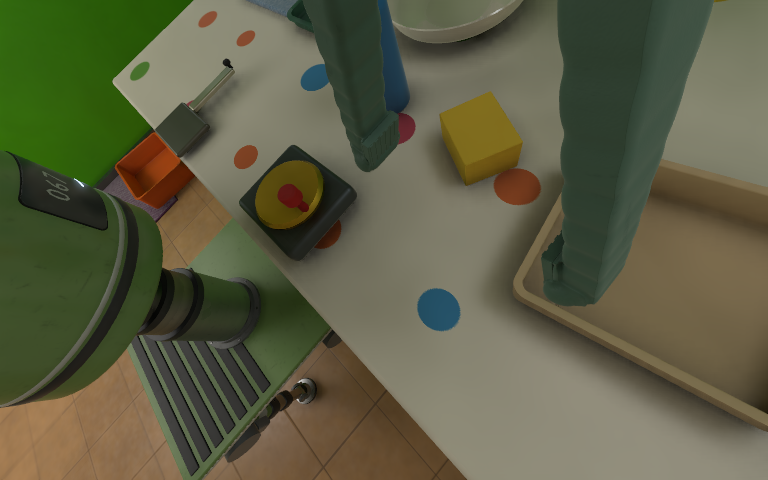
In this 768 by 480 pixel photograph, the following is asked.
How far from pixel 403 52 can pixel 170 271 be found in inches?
25.68

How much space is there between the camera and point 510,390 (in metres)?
0.29

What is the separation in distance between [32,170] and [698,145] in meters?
0.82

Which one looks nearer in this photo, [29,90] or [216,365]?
[216,365]

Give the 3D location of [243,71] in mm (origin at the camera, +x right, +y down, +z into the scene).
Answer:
(-309, -370, 626)

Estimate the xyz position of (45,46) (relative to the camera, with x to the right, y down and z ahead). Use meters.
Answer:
(-1.871, -1.070, 1.574)

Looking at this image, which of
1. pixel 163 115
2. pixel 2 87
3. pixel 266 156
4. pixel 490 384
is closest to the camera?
pixel 490 384

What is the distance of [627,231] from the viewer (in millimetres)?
110

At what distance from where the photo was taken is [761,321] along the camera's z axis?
25.3 centimetres

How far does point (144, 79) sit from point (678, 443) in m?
1.17

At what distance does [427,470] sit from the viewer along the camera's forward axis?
3.228 feet

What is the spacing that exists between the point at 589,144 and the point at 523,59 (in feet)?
1.50

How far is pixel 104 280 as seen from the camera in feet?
1.29

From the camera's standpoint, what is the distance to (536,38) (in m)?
0.43

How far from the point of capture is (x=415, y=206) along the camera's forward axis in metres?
0.40

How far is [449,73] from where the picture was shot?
18.03 inches

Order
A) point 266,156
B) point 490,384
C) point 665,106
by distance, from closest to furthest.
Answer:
point 665,106
point 490,384
point 266,156

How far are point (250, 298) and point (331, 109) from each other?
553 millimetres

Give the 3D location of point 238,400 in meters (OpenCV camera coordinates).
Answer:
(-0.365, 0.402, 0.714)

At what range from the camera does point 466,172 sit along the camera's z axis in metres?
0.35

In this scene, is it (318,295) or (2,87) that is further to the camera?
(2,87)

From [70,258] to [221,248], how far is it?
556 mm

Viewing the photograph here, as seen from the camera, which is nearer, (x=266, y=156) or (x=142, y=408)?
(x=266, y=156)
